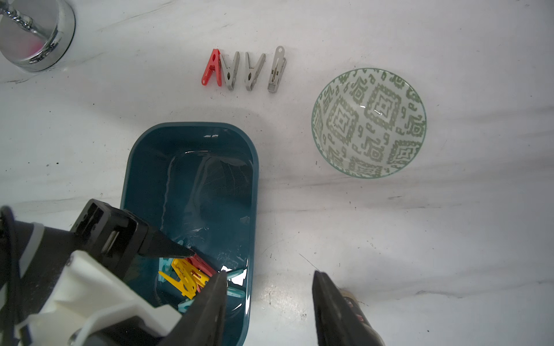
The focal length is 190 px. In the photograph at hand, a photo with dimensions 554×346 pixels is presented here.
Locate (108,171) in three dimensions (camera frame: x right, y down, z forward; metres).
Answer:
(-0.265, -0.002, 0.316)

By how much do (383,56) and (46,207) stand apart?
0.580 m

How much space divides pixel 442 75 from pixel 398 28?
89 millimetres

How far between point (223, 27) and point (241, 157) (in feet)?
0.704

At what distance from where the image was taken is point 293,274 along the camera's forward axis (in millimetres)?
256

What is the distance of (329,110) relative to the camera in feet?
0.828

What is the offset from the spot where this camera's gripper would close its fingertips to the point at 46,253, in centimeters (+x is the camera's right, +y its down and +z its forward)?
(-12.8, -0.8, 1.5)

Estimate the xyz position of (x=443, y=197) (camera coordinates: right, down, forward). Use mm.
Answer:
(218, 28, 244)

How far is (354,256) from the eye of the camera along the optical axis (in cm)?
24.9

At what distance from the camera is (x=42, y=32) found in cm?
35.1

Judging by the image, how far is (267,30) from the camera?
1.030ft

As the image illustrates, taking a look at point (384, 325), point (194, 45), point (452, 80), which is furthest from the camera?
point (194, 45)

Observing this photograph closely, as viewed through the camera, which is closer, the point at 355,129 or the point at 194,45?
the point at 355,129

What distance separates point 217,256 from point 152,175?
0.139 meters

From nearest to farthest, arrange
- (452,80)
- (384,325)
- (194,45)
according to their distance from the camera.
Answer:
(384,325) → (452,80) → (194,45)

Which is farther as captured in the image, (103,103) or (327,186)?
(103,103)

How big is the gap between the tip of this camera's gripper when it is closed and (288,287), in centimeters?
18.4

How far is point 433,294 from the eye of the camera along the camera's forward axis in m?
0.231

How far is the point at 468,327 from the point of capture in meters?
0.222

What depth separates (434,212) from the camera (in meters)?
0.244

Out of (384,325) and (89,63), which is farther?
(89,63)

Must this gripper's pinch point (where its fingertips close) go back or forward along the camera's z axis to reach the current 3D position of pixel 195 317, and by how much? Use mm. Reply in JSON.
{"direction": "back", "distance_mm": 31}

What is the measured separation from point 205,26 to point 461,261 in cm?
48.7

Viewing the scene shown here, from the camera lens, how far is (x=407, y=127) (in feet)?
0.729

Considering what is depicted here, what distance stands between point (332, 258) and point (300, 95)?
21.7cm

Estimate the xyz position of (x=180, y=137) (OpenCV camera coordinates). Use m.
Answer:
(-0.121, -0.044, 0.262)

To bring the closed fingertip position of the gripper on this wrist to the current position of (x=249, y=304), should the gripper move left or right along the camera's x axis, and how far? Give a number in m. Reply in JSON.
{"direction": "left", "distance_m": 0.022}
